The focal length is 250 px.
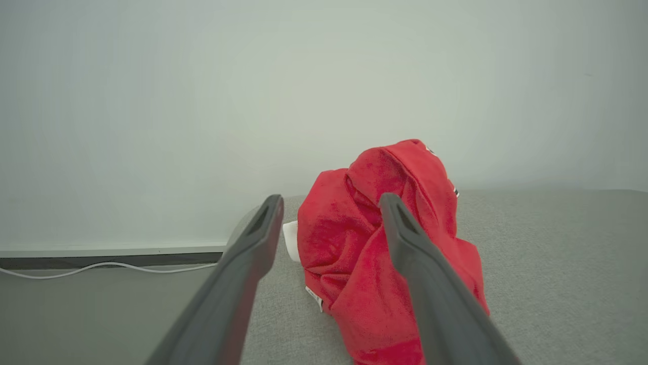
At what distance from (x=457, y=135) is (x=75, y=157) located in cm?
73.9

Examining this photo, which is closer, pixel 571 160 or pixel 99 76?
pixel 99 76

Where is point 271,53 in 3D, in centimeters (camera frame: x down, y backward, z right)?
(-19.7, -38.7, -8.1)

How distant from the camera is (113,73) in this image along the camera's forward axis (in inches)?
14.52

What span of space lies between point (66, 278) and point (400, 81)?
724 mm

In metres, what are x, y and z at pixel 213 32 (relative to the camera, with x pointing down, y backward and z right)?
(-0.216, -0.358, -0.160)

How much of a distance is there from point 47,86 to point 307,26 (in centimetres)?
41.2

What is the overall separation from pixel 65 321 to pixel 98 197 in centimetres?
22.8

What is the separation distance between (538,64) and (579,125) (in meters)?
0.22

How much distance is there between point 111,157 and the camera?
451 millimetres

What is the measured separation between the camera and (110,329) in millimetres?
406

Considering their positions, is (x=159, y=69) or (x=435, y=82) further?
(x=435, y=82)

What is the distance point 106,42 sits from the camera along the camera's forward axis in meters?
0.34

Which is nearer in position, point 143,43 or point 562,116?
point 143,43

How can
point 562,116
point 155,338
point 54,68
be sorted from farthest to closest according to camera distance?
point 562,116, point 155,338, point 54,68

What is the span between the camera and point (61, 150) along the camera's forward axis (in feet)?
1.40

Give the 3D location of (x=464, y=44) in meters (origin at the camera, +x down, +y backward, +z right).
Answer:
(-0.227, -0.410, 0.235)

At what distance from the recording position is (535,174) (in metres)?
0.58

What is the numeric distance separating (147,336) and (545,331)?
552mm

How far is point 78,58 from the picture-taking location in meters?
0.35

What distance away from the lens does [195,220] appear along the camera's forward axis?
1.856 ft

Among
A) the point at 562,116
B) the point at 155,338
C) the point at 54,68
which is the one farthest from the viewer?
the point at 562,116

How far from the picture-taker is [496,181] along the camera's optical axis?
1.927ft
